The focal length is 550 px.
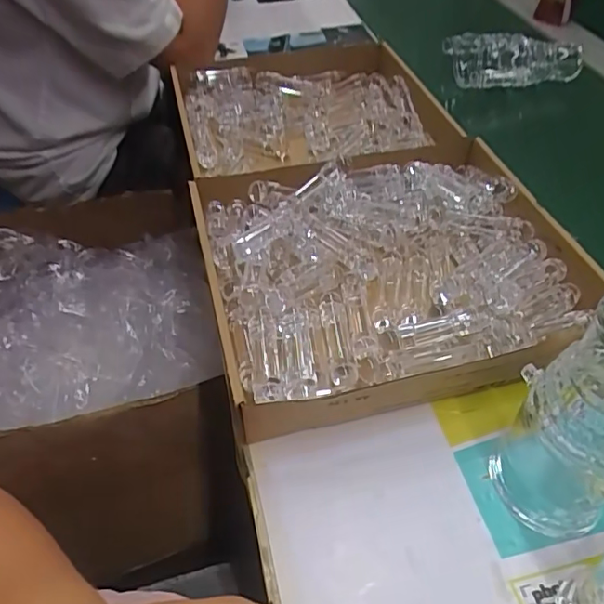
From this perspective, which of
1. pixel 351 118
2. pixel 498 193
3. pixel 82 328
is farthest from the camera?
pixel 82 328

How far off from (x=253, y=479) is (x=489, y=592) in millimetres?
169

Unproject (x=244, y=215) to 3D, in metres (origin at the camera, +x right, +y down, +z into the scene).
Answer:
(-0.055, -0.083, 0.523)

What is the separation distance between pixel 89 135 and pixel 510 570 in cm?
79.3

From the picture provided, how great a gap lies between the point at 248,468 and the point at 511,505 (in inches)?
7.30

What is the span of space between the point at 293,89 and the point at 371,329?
0.395 meters

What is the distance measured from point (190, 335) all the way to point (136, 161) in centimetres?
34.6

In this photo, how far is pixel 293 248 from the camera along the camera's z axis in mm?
503

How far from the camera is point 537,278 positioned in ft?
1.513

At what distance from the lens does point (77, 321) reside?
74.7cm

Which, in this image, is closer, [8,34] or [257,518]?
[257,518]

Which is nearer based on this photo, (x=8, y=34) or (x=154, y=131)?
(x=8, y=34)

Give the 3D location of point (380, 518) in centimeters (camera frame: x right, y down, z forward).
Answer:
(5.3, 14.7, 37.0)

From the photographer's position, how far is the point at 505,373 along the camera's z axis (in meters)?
0.412

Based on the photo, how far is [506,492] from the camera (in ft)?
1.250

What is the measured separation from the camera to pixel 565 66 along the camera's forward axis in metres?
0.796

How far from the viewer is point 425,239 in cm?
52.4

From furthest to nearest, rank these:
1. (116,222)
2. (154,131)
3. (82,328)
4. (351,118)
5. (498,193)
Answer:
(154,131) > (116,222) > (82,328) > (351,118) > (498,193)

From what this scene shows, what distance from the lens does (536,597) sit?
0.337 m

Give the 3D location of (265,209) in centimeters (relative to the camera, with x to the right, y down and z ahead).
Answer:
(-3.6, -9.0, 53.0)

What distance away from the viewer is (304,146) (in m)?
0.661

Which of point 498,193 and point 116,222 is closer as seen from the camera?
point 498,193
